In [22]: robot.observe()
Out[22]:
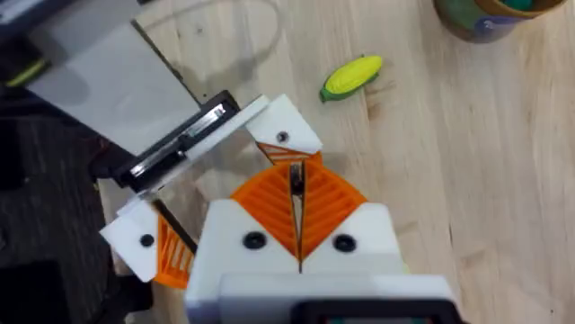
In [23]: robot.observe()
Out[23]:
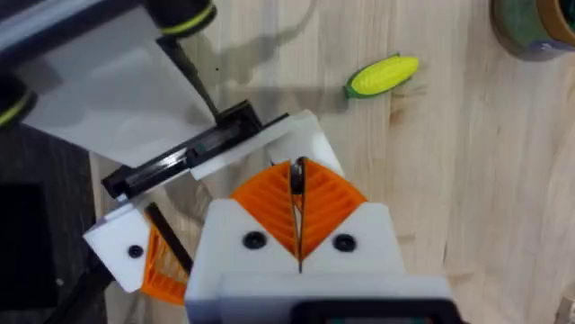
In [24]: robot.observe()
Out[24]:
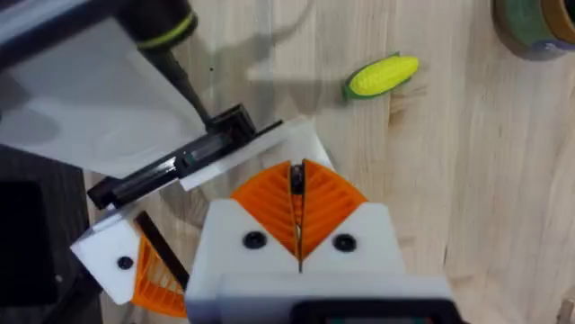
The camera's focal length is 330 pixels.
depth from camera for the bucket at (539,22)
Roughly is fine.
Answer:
33 cm
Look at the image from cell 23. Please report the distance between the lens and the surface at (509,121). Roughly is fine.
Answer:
42 cm
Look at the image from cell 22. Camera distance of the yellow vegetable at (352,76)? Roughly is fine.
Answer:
41 cm
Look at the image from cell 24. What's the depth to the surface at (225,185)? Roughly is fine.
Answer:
40 cm
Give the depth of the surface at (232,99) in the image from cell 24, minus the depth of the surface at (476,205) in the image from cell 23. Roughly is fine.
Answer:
-6 cm
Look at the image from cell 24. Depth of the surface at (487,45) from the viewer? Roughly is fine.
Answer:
39 cm
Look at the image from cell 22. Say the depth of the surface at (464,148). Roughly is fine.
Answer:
46 cm
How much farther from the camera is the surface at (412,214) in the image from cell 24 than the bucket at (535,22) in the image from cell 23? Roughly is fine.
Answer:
9 cm
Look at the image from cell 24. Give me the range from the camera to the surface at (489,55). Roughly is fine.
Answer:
40 cm
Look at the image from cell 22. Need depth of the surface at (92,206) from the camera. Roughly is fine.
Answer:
125 cm
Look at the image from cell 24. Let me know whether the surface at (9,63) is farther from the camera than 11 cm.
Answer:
no
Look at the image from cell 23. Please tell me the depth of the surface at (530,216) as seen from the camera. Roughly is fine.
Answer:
45 cm
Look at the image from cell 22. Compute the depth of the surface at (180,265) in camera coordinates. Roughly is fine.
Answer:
26 cm
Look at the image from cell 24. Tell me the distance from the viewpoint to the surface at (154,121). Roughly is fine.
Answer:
15 cm
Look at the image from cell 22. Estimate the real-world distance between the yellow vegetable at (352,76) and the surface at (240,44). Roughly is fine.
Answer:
15 cm
